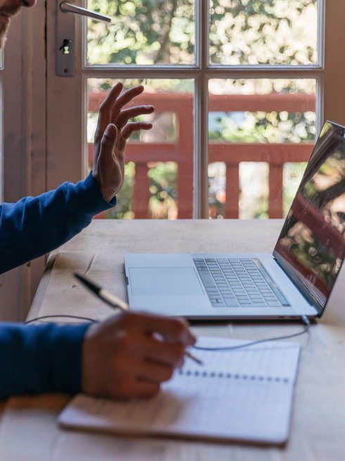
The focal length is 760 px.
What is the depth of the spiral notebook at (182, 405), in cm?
73.8
